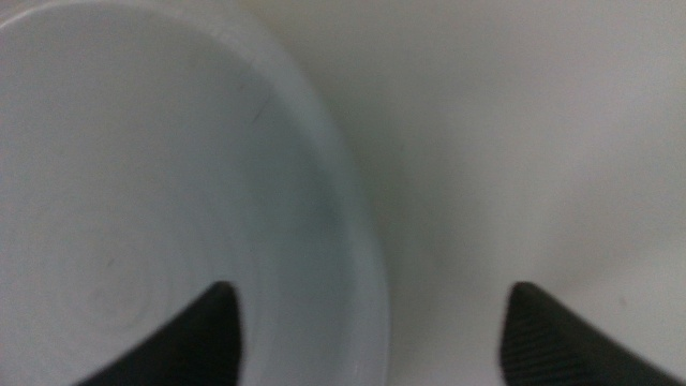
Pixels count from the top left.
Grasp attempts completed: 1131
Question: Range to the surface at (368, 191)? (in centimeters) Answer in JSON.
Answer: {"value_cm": 14.9}

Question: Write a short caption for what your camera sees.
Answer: Blurry close-up of a pale round dish

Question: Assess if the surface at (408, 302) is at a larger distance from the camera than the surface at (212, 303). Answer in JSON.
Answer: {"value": true}

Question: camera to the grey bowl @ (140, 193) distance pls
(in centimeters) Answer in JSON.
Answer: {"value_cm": 16.7}

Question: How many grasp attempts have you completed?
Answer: 1131 grasp attempts

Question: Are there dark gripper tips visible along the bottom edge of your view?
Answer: Yes, two of them.

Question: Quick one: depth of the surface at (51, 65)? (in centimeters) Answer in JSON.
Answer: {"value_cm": 16.7}

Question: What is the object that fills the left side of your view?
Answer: It is a pale, round dish, like a shallow bowl or plate, with a raised rim.

